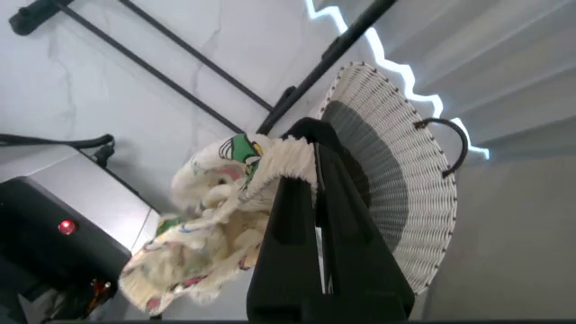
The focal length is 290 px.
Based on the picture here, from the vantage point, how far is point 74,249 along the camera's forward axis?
56.2cm

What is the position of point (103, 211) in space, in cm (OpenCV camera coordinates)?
(-36.8, 9.6, 58.2)

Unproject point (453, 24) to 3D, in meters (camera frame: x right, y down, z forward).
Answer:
(0.641, -0.530, 1.088)

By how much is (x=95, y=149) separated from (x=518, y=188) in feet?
4.866

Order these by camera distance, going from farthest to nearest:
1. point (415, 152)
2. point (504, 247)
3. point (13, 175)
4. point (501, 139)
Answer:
point (501, 139)
point (504, 247)
point (415, 152)
point (13, 175)

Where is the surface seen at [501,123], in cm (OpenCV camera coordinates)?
(94.1, -17.4, 124.0)

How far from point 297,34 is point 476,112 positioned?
870 mm

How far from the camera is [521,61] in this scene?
1010 mm

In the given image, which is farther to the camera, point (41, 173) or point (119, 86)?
point (119, 86)

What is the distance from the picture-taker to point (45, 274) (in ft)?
1.820

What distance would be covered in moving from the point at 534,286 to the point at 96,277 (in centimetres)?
127.3

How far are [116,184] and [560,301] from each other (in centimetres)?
127.0

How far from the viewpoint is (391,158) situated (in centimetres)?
82.8

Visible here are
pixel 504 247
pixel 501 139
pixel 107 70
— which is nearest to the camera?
pixel 107 70

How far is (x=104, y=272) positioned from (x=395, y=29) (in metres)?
1.375

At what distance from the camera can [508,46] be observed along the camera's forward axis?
98.4 cm

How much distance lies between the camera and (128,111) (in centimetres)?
87.6

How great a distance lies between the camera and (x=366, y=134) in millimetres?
848

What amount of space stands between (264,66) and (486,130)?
1051mm

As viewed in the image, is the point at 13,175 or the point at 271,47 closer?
the point at 13,175

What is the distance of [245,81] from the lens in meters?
1.061

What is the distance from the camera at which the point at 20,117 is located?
0.761m

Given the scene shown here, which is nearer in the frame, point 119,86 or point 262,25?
point 119,86
